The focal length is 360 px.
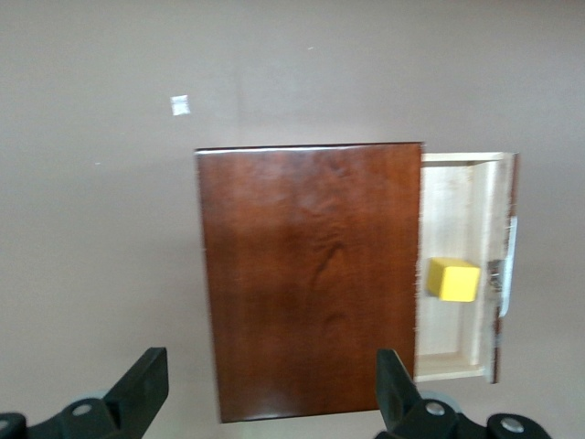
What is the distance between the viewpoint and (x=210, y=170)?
38.9cm

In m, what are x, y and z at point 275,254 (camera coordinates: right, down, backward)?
(-0.023, 0.036, -0.412)

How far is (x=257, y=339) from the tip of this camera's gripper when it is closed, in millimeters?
281

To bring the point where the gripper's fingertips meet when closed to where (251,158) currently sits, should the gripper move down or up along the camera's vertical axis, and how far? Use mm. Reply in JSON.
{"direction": "up", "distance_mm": 133}

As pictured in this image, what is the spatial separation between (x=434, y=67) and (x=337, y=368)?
500 millimetres

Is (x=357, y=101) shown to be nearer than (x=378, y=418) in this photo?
Yes

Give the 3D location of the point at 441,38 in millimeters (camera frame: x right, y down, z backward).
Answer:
(241, -305, -581)

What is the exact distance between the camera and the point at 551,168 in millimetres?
638

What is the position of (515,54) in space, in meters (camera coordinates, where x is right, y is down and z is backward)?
(0.374, -0.287, -0.595)

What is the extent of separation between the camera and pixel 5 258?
593 mm

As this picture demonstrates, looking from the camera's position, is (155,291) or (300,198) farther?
(155,291)

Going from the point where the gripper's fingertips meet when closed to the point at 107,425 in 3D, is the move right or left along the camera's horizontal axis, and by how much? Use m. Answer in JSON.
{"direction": "left", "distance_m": 0.043}

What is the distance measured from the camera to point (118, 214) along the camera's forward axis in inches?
23.40

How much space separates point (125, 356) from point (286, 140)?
0.484 meters

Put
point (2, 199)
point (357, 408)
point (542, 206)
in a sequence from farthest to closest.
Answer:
point (542, 206), point (2, 199), point (357, 408)

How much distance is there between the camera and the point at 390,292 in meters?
0.432

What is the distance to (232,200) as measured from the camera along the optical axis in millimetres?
397

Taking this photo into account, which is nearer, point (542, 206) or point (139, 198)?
point (139, 198)

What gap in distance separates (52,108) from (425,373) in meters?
0.697

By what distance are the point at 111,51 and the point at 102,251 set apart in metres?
0.323

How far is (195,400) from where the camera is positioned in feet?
2.199

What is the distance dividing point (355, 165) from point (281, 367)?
0.861 feet

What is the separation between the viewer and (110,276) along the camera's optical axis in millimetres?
613

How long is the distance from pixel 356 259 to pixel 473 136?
366 mm

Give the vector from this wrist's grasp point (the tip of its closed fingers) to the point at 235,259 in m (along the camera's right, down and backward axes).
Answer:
(-0.059, -0.021, -0.246)

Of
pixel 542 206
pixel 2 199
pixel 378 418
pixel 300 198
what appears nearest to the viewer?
pixel 300 198

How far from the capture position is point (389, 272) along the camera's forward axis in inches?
16.80
